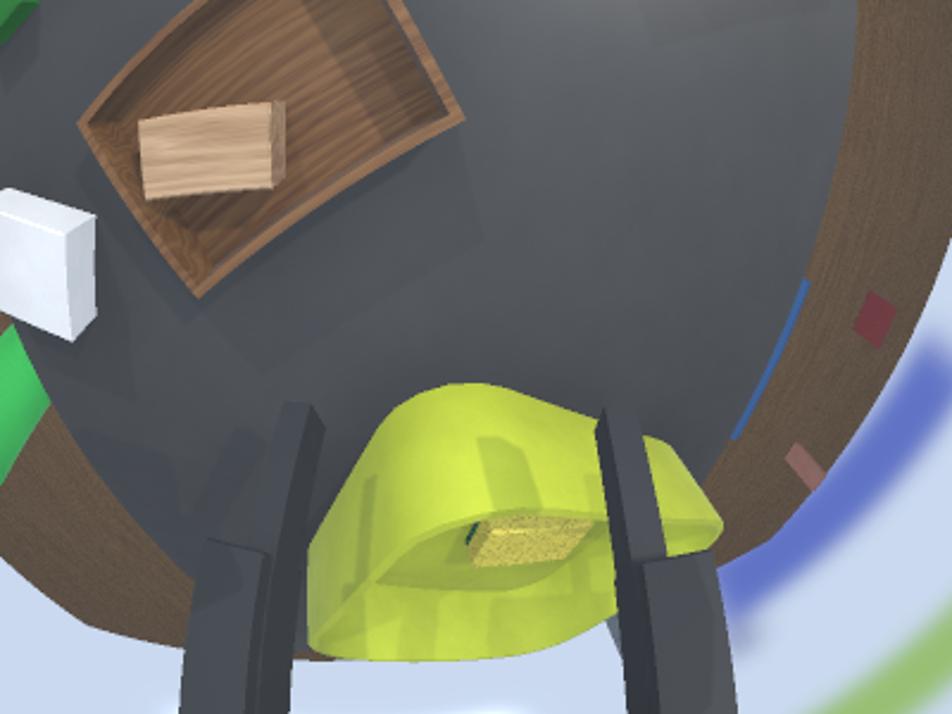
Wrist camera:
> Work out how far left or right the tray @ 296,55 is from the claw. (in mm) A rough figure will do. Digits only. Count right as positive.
-57
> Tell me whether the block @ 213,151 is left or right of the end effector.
left
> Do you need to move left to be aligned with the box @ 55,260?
yep
